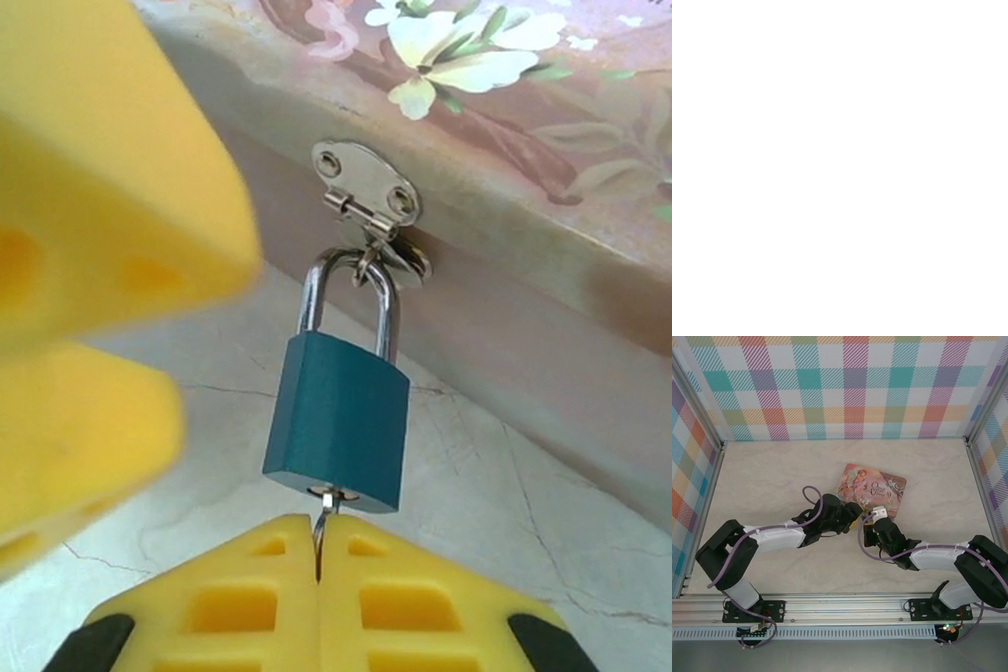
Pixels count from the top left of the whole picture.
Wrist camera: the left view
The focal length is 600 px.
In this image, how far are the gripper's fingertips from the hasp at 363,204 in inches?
approx. 2.3 inches
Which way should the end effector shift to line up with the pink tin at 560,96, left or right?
right
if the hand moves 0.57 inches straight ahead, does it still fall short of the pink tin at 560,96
yes
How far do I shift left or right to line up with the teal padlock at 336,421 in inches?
right by 0.1 inches
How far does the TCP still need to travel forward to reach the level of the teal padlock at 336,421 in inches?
approx. 0.3 inches
